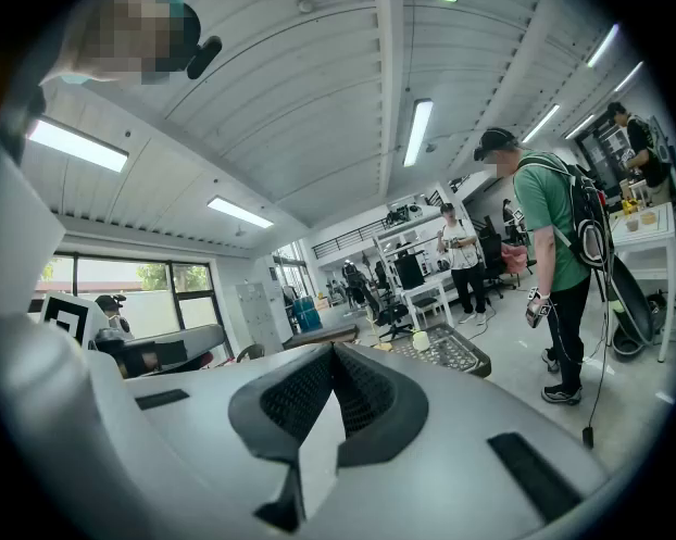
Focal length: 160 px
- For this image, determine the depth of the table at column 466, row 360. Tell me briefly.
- The distance between the lens and the table at column 466, row 360 is 0.64 m.
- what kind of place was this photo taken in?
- it looks like a big indoor workshop or lab with people standing around.
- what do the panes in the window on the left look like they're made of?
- clear glass
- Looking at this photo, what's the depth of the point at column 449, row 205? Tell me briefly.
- In this image, the depth of the point at column 449, row 205 is roughly 2.00 m.
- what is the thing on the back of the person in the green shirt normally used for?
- it's a backpack, normally used for carrying stuff on your back.
